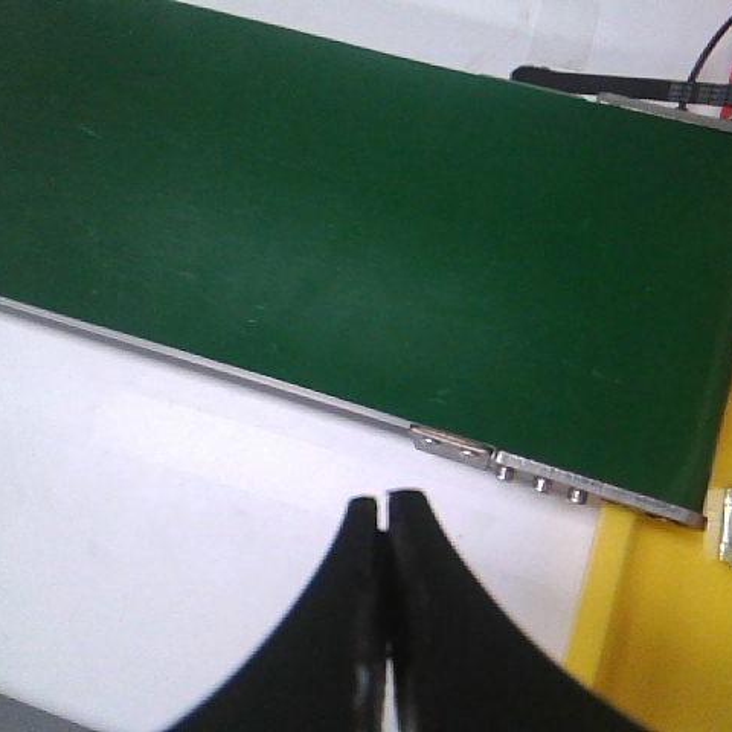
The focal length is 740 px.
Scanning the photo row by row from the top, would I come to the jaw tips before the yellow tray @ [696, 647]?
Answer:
yes
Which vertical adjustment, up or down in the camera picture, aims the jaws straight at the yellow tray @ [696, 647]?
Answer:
down
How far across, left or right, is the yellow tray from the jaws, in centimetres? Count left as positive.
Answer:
-13.1
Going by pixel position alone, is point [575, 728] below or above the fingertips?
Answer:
below
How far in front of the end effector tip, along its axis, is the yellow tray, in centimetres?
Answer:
15.5
